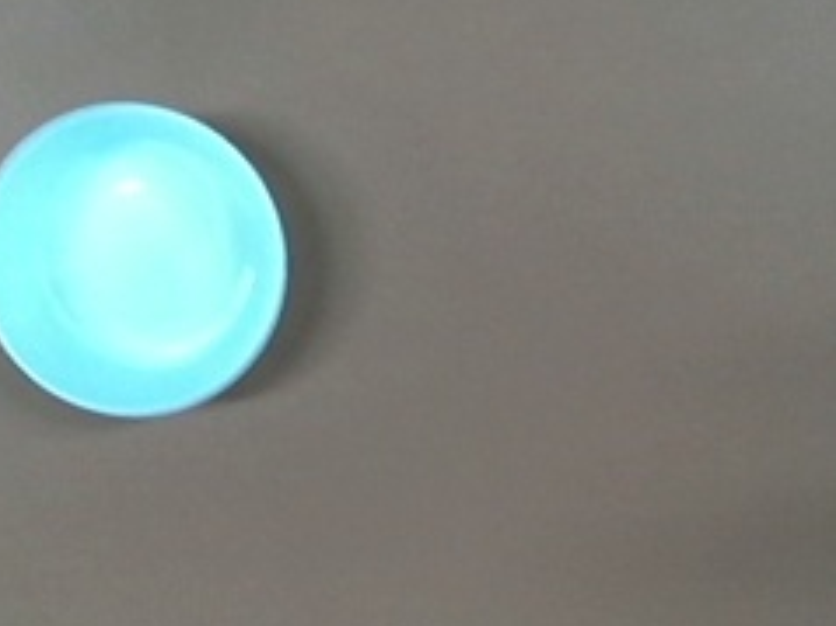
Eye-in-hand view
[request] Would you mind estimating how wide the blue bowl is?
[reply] ~12.5 centimeters.
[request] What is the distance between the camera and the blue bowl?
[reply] ~56.2 centimeters.
